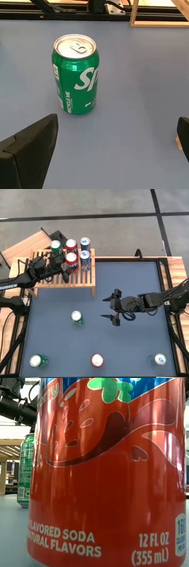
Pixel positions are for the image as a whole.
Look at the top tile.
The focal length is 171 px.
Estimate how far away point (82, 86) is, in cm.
23.8
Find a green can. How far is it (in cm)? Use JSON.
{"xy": [76, 74], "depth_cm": 22.0}
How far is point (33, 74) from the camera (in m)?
0.353
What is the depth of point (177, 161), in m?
0.258
